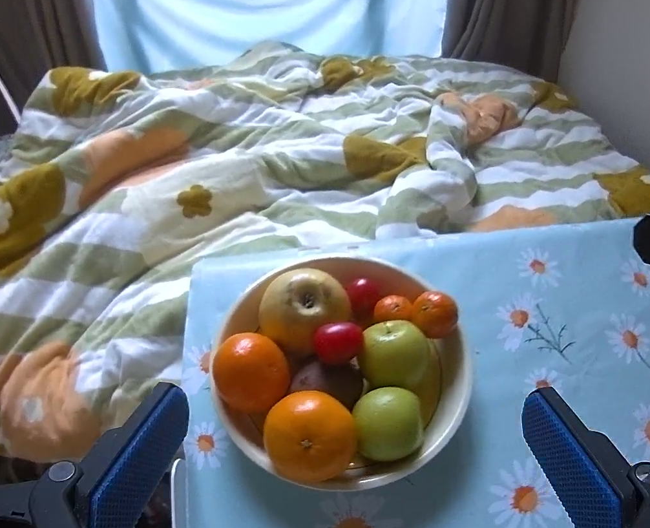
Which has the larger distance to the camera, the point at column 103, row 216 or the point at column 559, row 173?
the point at column 559, row 173

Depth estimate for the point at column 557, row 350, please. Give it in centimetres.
approx. 31.7 centimeters

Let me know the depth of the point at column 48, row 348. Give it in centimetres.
approx. 54.0 centimeters

